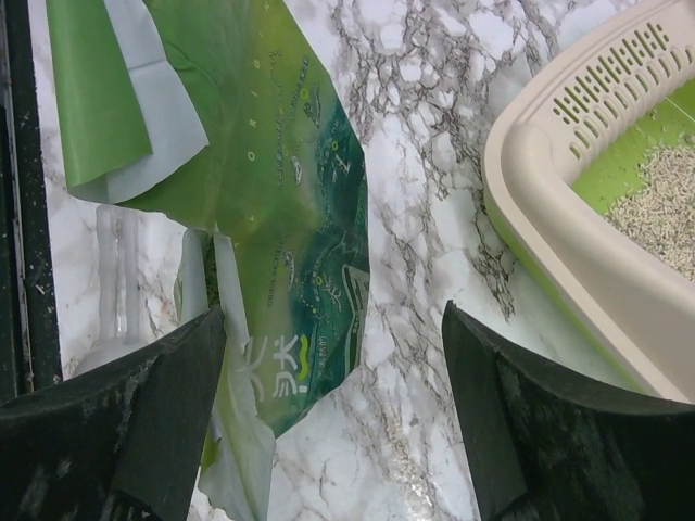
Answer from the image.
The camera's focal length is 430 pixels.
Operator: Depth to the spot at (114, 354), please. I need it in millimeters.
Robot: Estimated at 353 mm.
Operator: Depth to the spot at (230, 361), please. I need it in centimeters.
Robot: The spot at (230, 361) sits about 15 cm away.
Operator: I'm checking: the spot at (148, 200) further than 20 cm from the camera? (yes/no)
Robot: No
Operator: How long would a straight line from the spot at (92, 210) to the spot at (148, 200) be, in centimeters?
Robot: Around 34 cm.
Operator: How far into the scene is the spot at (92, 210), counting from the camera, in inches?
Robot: I'd estimate 15 in.
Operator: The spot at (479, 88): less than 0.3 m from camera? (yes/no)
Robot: No
